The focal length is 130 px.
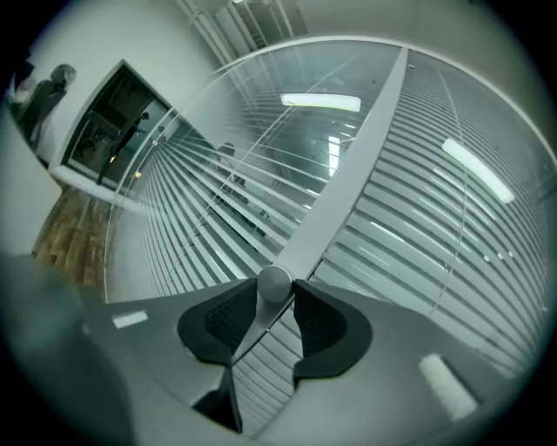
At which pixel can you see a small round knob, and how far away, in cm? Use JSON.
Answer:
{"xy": [274, 283], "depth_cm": 11.6}

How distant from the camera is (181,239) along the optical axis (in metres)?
0.224

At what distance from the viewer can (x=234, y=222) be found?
0.623 feet

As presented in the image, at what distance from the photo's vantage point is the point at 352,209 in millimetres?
118

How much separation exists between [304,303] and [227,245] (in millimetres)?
137

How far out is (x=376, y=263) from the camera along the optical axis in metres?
0.108

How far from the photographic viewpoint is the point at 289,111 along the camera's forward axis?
22.8 cm

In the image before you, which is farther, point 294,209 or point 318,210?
point 294,209

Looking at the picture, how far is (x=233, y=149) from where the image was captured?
0.246m

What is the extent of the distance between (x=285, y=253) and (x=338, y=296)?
61 millimetres

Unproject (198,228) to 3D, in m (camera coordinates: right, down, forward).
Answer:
(-0.144, 0.016, 0.213)

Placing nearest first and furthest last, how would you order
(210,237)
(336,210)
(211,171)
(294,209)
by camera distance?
1. (336,210)
2. (294,209)
3. (210,237)
4. (211,171)

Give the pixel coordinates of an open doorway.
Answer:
(113,130)

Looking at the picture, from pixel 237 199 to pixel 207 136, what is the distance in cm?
27.5

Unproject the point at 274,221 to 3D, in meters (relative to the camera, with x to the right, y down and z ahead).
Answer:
(-0.006, 0.002, 0.168)

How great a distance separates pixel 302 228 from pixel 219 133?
34.2cm

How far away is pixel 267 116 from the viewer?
0.246 m

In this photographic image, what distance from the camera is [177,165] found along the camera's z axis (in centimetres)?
33.1

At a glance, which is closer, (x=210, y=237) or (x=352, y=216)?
(x=352, y=216)
